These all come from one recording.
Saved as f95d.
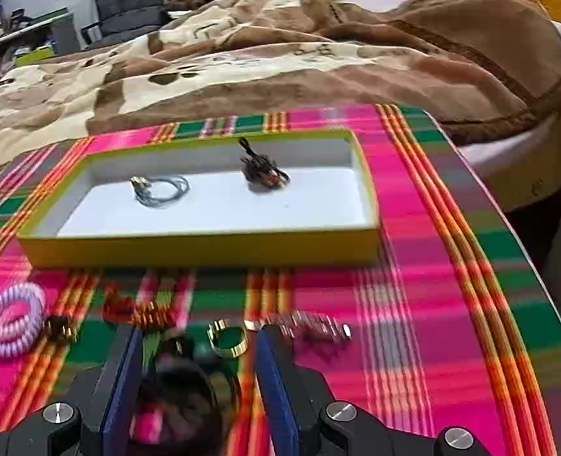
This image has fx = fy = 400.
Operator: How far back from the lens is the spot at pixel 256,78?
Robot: 806 millimeters
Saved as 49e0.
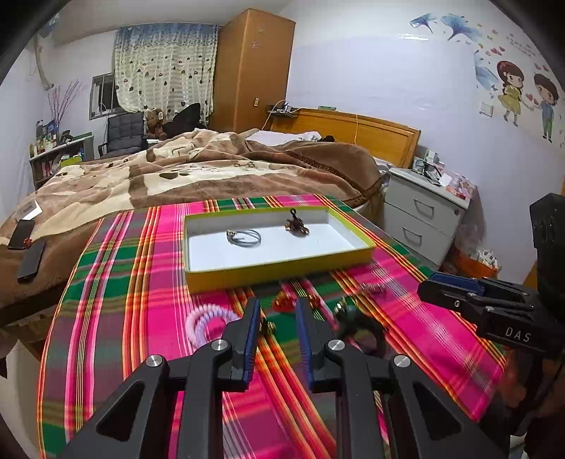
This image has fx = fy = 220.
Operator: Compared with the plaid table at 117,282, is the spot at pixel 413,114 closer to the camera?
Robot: nope
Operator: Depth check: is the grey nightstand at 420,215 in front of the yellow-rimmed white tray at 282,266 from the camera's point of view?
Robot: nope
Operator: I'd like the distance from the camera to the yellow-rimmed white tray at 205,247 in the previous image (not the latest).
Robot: 266 millimeters
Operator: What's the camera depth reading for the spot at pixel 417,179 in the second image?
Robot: 777 millimeters
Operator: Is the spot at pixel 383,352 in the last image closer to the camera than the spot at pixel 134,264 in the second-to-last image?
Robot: yep
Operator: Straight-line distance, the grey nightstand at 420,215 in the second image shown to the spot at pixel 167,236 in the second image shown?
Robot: 948 millimeters
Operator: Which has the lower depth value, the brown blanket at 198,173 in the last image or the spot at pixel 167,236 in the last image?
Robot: the spot at pixel 167,236 in the last image
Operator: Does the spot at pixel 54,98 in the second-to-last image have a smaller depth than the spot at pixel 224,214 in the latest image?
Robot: nope
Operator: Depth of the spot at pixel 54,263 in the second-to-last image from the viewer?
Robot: 284 millimeters
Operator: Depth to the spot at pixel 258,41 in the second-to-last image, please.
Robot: 1087 millimeters
